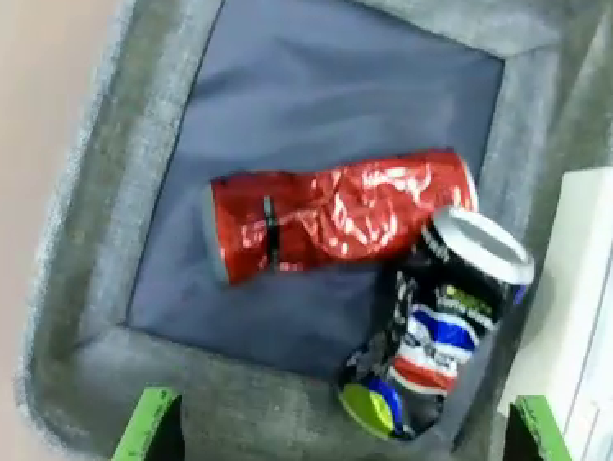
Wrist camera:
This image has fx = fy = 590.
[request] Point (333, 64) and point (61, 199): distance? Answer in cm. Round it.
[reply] about 17 centimetres
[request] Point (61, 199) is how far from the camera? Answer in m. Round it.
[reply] about 0.19 metres
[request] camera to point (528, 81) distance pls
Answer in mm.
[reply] about 322 millimetres
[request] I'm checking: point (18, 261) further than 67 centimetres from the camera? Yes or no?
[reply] no
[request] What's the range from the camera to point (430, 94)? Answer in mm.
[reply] about 321 millimetres
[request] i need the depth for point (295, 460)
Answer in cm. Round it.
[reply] about 27 centimetres
